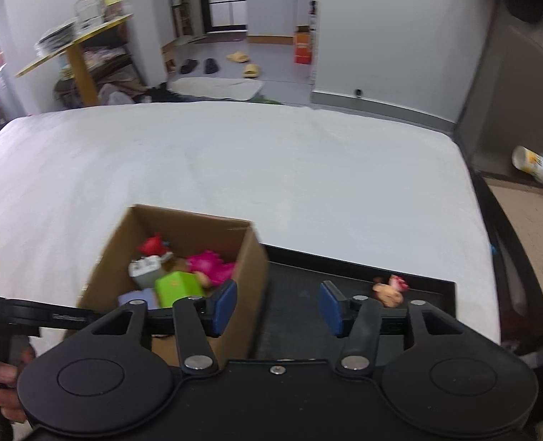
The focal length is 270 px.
Along the camera's viewing axis, the black tray near (427, 290) is 28.7 cm out.
Seen from the camera, point (325, 201) lies further off than point (118, 323) by about 31.6 cm.
The photo places the white cloth near (270, 165) at a depth of 44.7 cm.
The distance from the white cloth near (270, 165) to point (187, 30) is 305.9 cm.
Between point (391, 313) and point (386, 90), the object deeper in the scene is point (386, 90).
Point (187, 30) sits deeper in the scene than point (240, 272), by 220.4 cm.
Point (60, 167) is at a depth of 49.5 cm.
